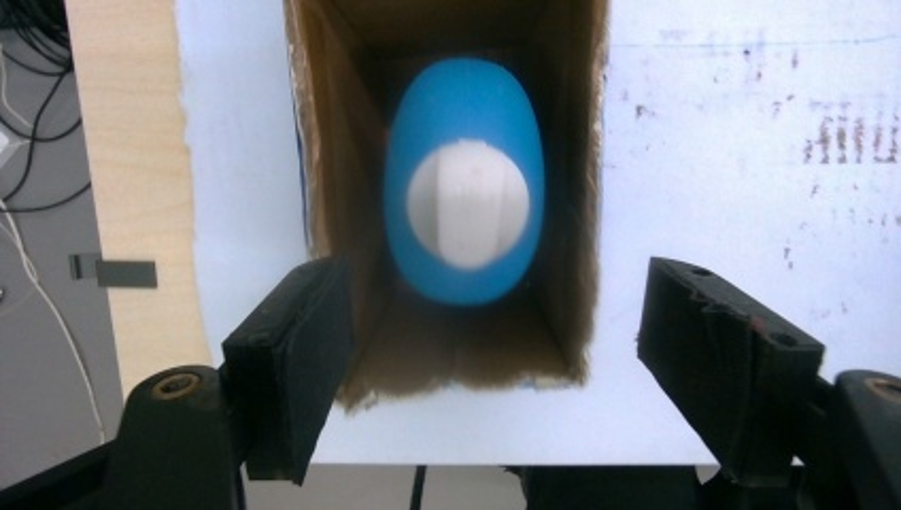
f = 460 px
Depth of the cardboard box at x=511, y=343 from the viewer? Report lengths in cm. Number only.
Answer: 19.0
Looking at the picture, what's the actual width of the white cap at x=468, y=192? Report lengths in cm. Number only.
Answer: 3.3
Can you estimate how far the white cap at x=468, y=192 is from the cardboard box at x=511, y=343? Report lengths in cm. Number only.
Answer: 9.3
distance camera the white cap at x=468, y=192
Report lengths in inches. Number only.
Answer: 4.6
